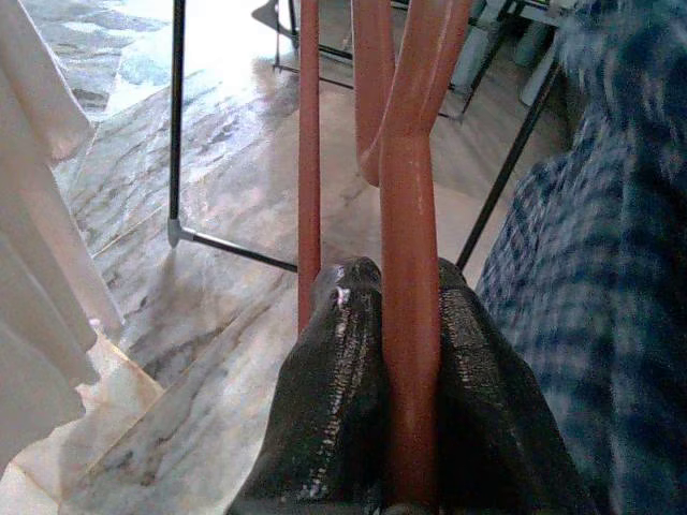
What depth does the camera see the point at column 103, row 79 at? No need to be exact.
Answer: 107 centimeters
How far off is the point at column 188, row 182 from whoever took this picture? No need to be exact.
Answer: 96 centimeters
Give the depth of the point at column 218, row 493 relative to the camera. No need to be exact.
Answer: 67 centimeters
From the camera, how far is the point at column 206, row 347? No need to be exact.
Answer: 79 centimeters
